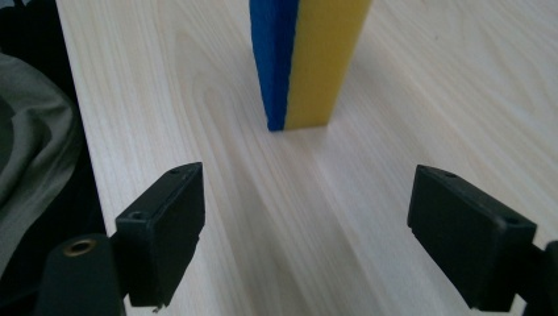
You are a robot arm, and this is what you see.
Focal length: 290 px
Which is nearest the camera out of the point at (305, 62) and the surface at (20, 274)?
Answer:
the point at (305, 62)
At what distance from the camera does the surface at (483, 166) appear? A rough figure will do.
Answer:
15cm
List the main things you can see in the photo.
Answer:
Blue and yellow block-like object, black gripper fingers, tabletop, dark and grey fabric
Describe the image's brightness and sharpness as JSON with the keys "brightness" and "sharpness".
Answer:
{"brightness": "moderate", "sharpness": "slightly soft"}
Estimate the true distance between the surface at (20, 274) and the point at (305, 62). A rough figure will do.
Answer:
24cm
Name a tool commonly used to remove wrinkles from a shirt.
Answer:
An iron
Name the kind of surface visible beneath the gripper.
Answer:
Light wood-grain tabletop
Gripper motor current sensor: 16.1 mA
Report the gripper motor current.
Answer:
16.1 mA
